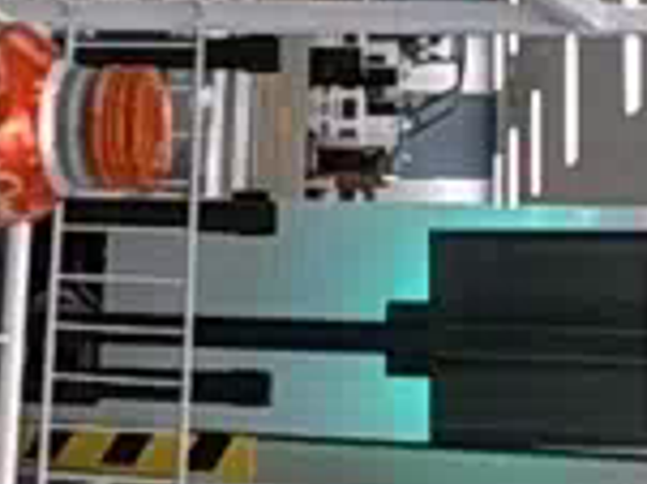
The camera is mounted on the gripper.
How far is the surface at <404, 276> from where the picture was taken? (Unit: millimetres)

2247 millimetres

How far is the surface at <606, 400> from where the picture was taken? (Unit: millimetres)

1413 millimetres

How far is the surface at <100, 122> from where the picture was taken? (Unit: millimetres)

268 millimetres

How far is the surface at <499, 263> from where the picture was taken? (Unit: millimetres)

1444 millimetres

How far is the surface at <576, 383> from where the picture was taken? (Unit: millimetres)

1413 millimetres

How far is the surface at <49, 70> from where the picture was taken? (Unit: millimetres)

270 millimetres

